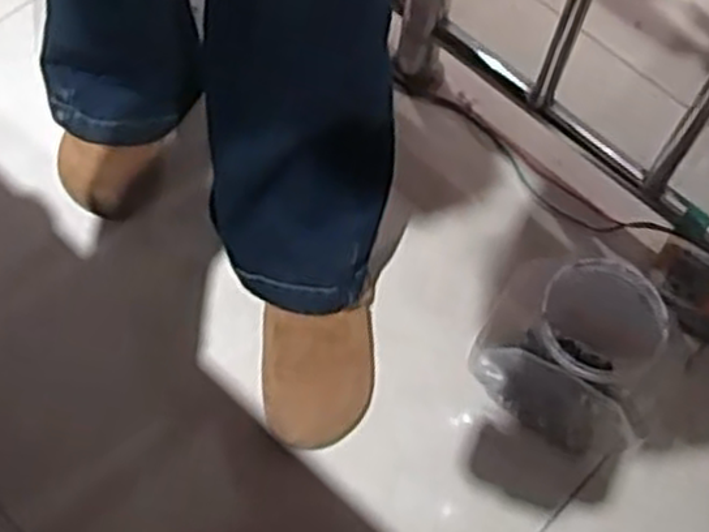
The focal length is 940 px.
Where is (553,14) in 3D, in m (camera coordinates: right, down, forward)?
(0.231, -0.292, 1.090)

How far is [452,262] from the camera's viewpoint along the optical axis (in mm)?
968

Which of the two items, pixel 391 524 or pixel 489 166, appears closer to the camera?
pixel 391 524

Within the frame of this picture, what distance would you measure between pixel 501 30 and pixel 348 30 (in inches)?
18.65

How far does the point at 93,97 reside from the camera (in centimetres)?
93.1

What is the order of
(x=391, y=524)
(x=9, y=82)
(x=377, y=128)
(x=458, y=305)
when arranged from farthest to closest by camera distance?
(x=9, y=82)
(x=458, y=305)
(x=391, y=524)
(x=377, y=128)

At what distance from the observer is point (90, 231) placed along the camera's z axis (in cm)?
96.1

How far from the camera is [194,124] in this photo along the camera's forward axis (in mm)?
1000

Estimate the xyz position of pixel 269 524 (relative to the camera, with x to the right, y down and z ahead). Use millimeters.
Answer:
(-77, 234, 846)

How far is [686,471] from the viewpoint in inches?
34.78

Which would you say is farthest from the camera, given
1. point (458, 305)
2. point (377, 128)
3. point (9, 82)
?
point (9, 82)

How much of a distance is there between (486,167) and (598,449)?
0.32 meters

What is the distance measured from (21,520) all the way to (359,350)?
340mm

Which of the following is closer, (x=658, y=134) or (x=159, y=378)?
(x=159, y=378)

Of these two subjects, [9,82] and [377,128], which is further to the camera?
[9,82]

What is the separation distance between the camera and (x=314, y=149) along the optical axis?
0.74 m

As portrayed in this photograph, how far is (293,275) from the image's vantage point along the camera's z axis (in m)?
0.82

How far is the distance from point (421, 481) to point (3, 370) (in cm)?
41.4

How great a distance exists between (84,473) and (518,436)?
0.40 metres

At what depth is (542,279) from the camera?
2.868 feet

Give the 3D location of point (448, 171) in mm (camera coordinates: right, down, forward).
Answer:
(103, -103, 1017)

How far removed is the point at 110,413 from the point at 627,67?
708mm

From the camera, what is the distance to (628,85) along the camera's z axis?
1101 mm
